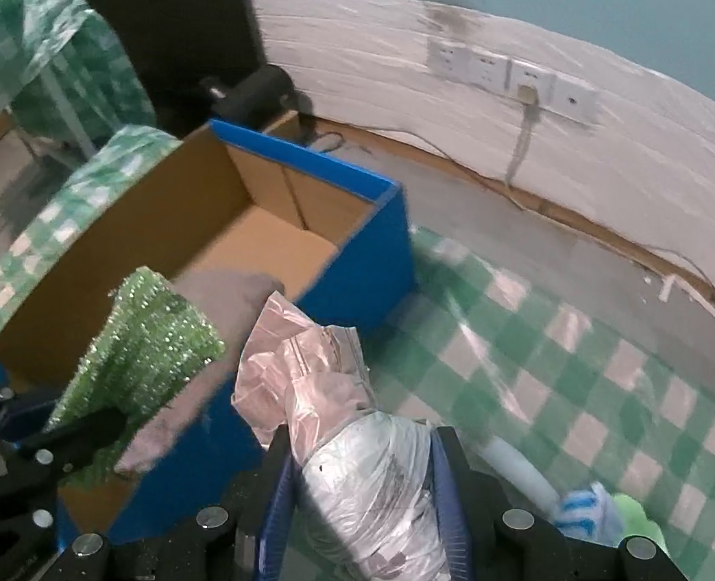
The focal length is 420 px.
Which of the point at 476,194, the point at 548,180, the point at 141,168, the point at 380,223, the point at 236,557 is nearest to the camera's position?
the point at 236,557

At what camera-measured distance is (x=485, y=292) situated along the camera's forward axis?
0.339m

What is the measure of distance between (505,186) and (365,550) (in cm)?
93.1

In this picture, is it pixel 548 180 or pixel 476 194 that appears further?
pixel 476 194

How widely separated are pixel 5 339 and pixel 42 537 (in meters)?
0.284

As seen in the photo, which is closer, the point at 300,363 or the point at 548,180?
the point at 300,363

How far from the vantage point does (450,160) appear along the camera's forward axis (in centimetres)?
96.2

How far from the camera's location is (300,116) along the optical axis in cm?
113.5

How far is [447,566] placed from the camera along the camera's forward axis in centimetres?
8.7

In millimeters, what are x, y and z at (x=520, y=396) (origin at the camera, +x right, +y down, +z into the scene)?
(125, 79, 299)

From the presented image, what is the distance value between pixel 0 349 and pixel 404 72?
0.878 meters

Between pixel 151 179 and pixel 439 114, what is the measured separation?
0.704 metres

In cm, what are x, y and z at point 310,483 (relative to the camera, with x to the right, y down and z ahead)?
(-1.2, 4.7, 9.6)

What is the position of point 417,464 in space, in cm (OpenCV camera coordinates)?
(1.5, 4.4, 10.0)

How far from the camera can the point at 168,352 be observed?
16.7 centimetres

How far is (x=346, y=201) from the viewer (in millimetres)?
318

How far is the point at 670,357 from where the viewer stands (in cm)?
66.7

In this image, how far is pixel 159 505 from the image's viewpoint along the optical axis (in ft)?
0.641

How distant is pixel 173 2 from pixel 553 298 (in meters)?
0.972

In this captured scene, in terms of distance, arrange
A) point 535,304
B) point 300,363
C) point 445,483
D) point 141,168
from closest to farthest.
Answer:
1. point 445,483
2. point 300,363
3. point 535,304
4. point 141,168

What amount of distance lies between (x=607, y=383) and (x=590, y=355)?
0.027 m

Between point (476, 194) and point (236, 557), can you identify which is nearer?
point (236, 557)

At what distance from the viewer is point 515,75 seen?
0.689 meters
